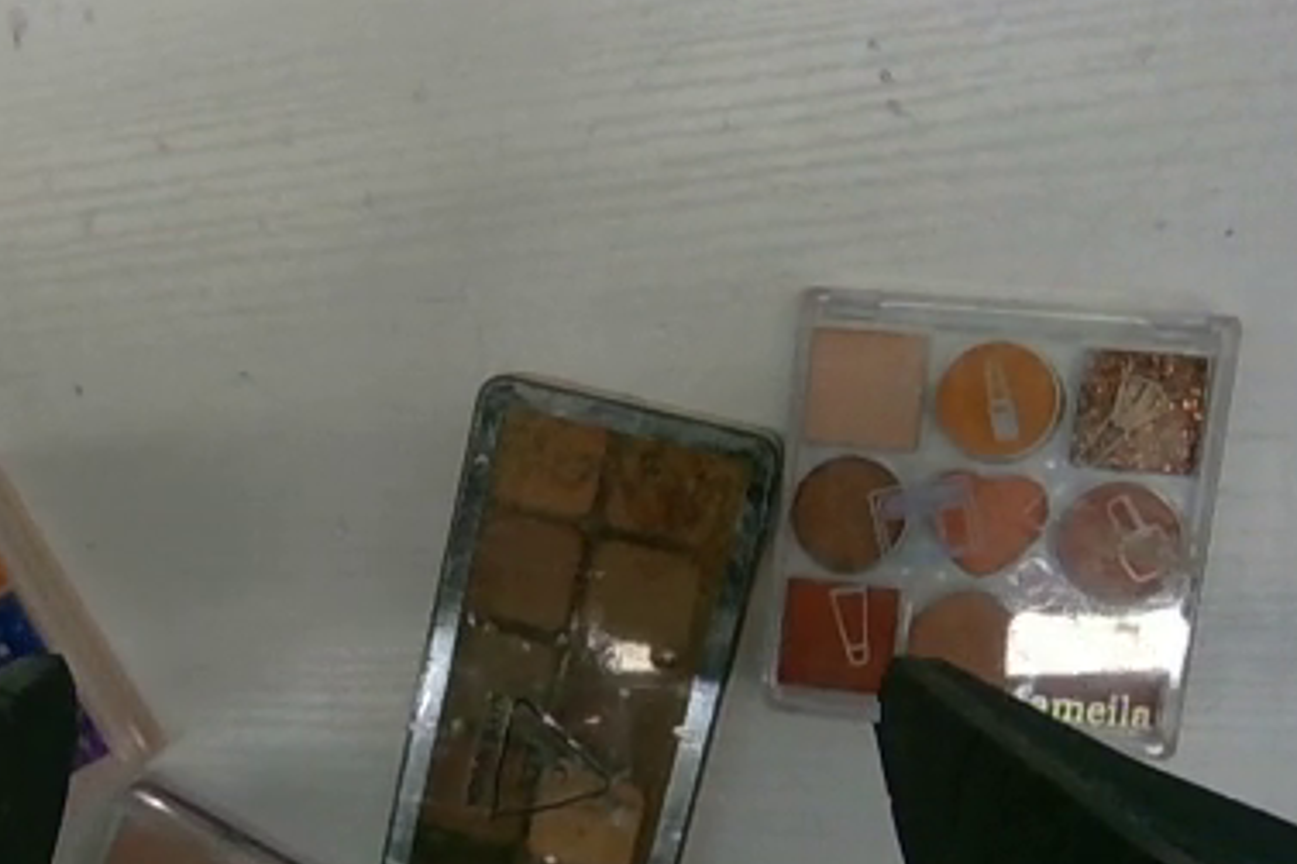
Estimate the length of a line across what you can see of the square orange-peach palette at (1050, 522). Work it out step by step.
True size ~ 6.4 cm
Edge pixels: (788, 496), (1205, 538)
Size in the image = sqrt((1205 - 788)**2 + (538 - 496)**2) = 419 px
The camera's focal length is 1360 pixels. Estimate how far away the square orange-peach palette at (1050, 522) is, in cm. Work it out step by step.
Depth = focal length * true size / size in the image = 1360 * 6.4 / 419 = 20.8 cm
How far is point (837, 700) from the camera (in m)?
0.227
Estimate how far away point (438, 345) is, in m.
0.237
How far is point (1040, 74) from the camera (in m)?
0.208
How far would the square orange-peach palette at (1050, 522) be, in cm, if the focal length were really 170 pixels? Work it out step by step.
Depth = focal length * true size / size in the image = 170 * 6.4 / 419 = 2.6 cm
